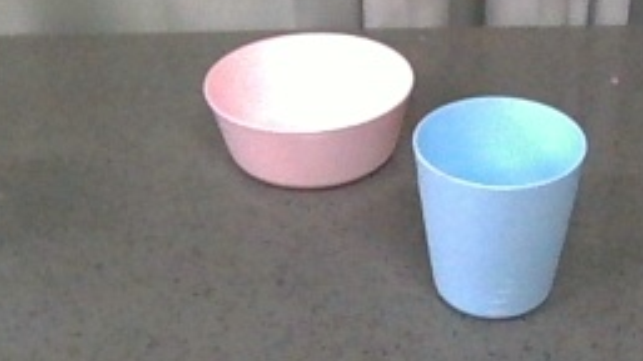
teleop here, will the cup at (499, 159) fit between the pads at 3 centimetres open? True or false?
False.

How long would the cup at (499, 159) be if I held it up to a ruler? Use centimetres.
That's around 10.4 centimetres.

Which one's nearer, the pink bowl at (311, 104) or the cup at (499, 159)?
Looks like the cup.

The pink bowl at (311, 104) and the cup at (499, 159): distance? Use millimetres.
About 184 millimetres.

